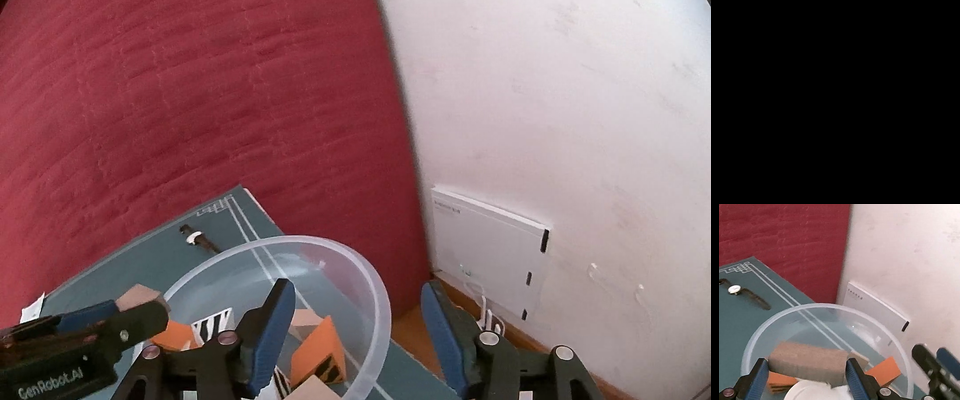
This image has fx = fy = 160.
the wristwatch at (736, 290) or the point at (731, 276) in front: wristwatch at (736, 290)
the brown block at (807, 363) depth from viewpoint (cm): 10.5
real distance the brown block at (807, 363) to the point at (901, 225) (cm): 70.6
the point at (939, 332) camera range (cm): 63.0
